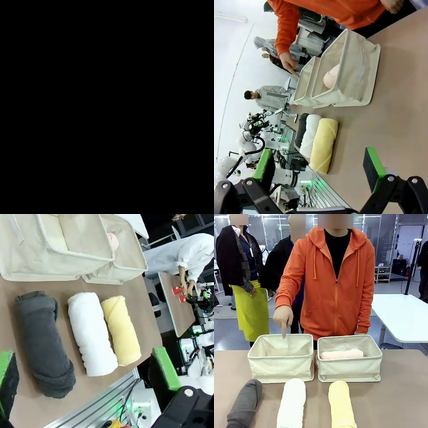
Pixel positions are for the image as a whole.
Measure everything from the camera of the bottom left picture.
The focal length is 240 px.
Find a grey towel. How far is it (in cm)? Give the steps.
Pixel: (44, 342)
Edge pixels: (31, 292), (58, 398)
Apparent size = sqrt((58 - 31)^2 + (398 - 292)^2) = 109 px
Physical size: about 21.0 cm
Distance from the camera = focal length * physical size / apparent size = 240 * 21.0 / 109 = 46.2 cm
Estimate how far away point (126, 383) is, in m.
1.012
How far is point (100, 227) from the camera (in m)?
0.654
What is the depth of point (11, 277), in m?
0.487
